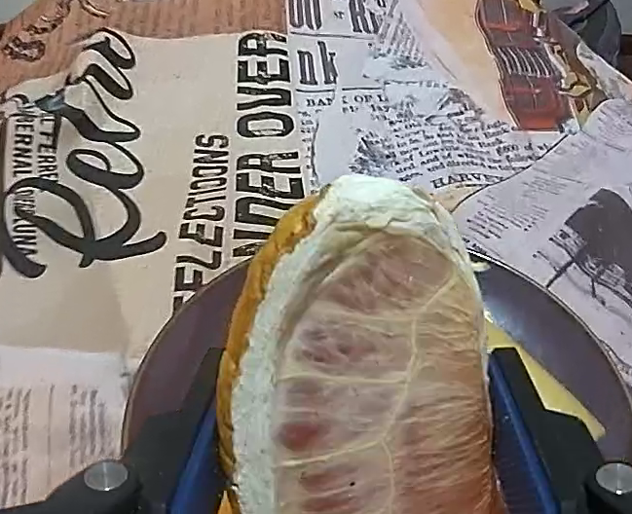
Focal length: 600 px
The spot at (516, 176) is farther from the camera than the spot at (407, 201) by 24.9 centimeters.
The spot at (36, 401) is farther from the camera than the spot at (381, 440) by 11.5 centimeters.
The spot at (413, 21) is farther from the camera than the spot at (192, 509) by 44.7 centimeters.
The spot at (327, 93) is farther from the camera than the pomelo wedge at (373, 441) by 35.0 centimeters.
